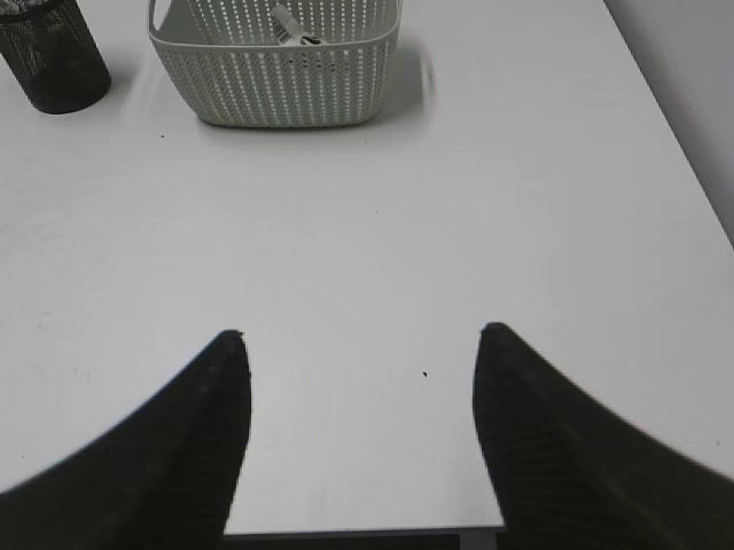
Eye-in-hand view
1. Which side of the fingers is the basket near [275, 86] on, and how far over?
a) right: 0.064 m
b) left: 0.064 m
b
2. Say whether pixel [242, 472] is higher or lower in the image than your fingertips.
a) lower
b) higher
a
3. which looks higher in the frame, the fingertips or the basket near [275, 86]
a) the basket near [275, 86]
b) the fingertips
a
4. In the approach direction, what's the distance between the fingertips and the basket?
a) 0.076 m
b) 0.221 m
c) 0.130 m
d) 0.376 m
d
